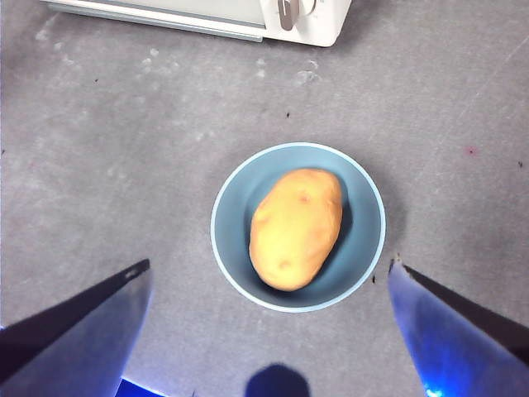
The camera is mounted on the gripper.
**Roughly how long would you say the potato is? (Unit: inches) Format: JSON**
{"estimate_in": 3.7}

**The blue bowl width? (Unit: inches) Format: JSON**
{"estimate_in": 4.8}

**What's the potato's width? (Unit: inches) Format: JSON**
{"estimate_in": 2.4}

